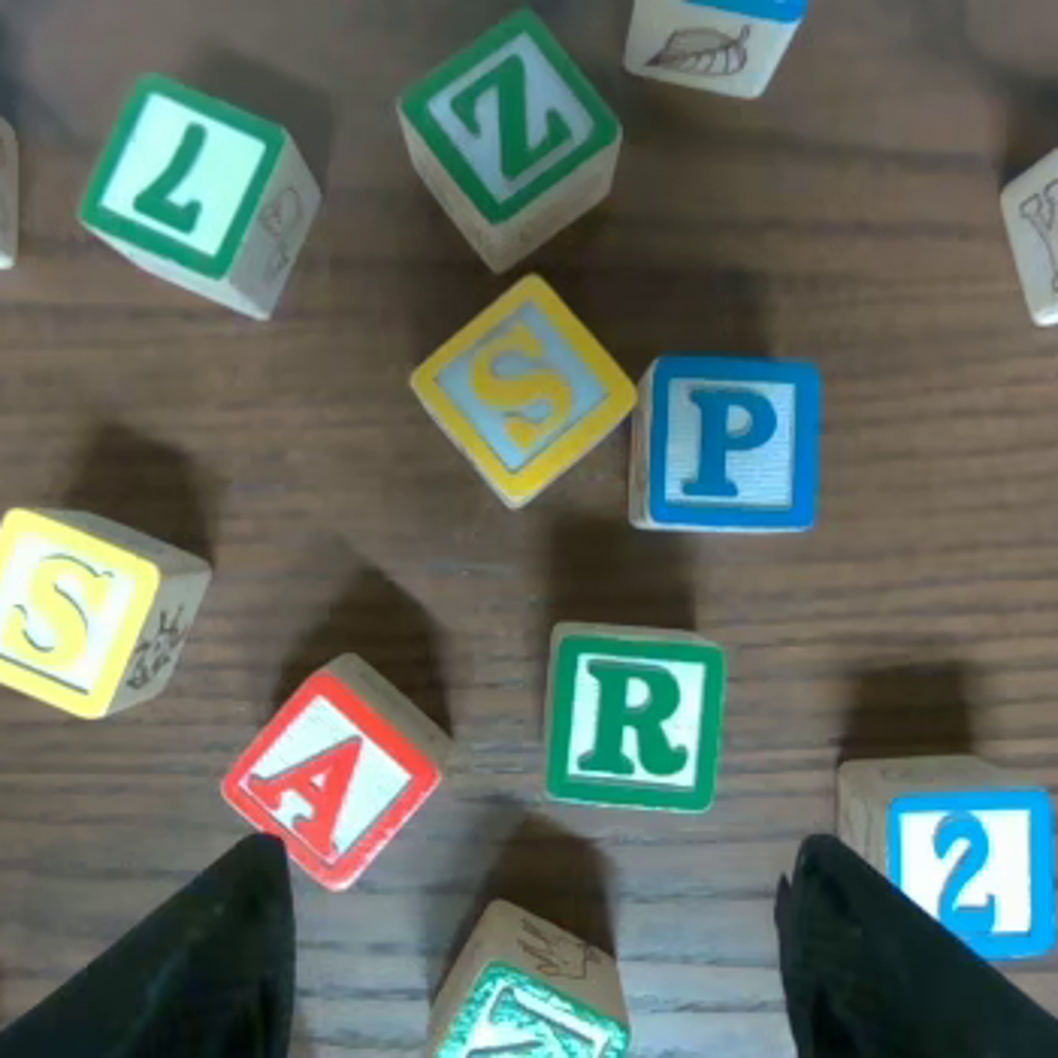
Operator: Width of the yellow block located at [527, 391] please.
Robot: 3.1 centimeters
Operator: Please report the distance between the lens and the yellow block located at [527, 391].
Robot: 17.4 centimeters
